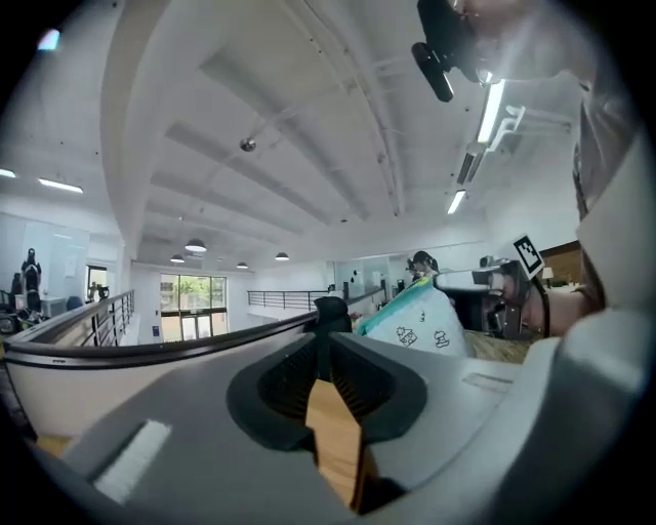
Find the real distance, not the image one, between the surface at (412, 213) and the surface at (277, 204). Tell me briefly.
They're about 4.57 m apart.

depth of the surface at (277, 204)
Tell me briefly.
It's about 4.57 m away.

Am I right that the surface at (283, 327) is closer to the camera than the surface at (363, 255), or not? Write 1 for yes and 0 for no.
1

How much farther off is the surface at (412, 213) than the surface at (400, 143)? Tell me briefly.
2.65 m more distance.

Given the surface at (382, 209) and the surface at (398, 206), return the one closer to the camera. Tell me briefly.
The surface at (398, 206) is nearer the lens.

